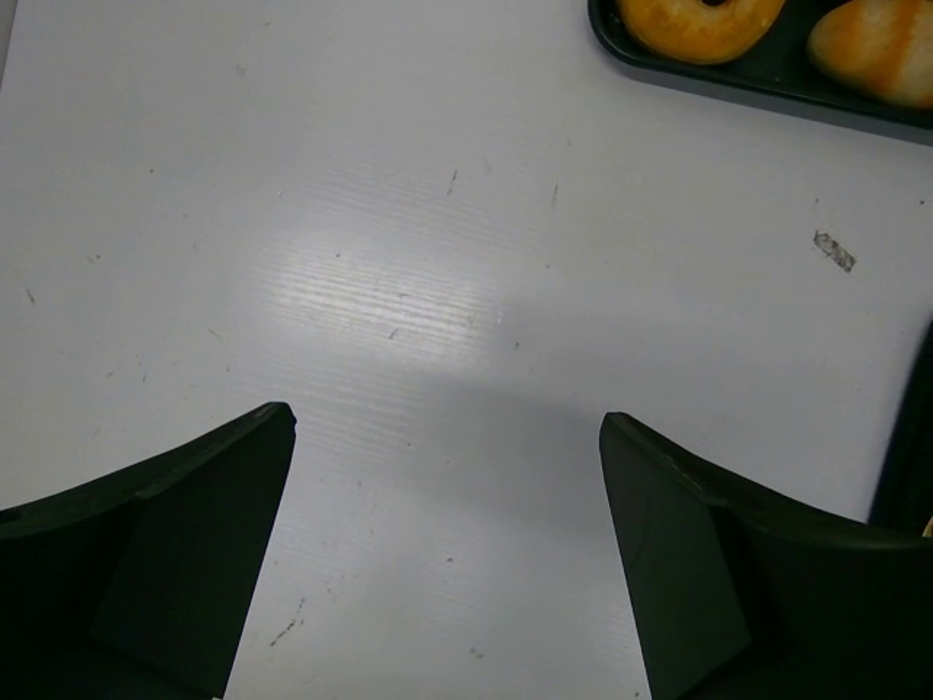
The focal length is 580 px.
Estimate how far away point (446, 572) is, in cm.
36.5
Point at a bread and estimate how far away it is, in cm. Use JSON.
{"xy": [872, 44], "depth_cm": 31.4}
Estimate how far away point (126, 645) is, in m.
0.077
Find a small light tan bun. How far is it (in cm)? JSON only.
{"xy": [685, 29], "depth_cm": 31.5}
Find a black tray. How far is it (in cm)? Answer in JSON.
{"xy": [776, 66], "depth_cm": 33.9}
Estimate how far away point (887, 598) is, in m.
0.052
